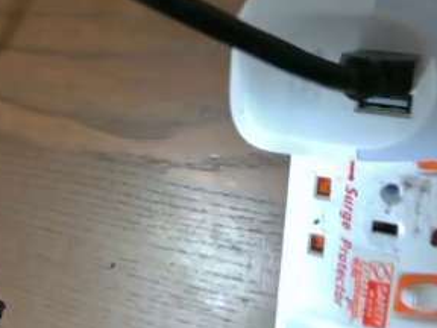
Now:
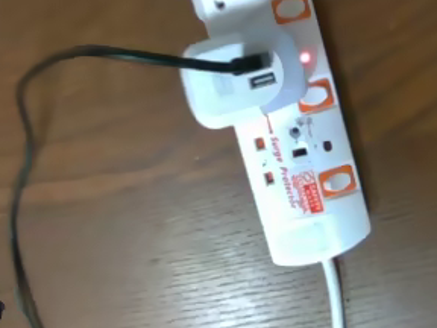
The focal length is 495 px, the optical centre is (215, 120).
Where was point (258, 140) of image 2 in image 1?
[323, 181]
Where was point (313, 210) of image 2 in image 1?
[367, 321]
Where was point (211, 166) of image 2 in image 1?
[231, 174]
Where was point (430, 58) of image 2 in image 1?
out of view
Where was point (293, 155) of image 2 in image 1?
[372, 228]
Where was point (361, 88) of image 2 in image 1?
out of view
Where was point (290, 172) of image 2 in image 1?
[355, 251]
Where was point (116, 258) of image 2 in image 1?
[60, 238]
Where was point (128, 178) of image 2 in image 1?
[107, 142]
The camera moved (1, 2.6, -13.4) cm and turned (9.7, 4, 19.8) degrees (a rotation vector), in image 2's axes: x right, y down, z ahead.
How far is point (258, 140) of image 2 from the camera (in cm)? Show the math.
Match in image 1: (323, 181)
Lens distortion: small
Corrected for the turn = (323, 181) rotated by (-9.7, -4, -19.8) degrees = (319, 230)
Shift in y = 230 - 140 = 90 px
Pixels from centre = 230 - 120 = 110 px
Depth = (focal length · move down - pixels from centre · move ahead) / shift = (495 · 2.6 - 110 · (-13.4)) / 90 = (1287 - (-1474)) / 90 = 2761 / 90 = 30.7 cm
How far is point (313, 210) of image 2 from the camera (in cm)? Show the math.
Match in image 1: (367, 321)
Lens distortion: small
Corrected for the turn = (367, 321) rotated by (-9.7, -4, -19.8) degrees = (417, 355)
Shift in y = 355 - 210 = 145 px
Pixels from centre = 355 - 120 = 235 px
Depth = (focal length · move down - pixels from centre · move ahead) / shift = (495 · 2.6 - 235 · (-13.4)) / 145 = (1287 - (-3149)) / 145 = 4436 / 145 = 30.6 cm
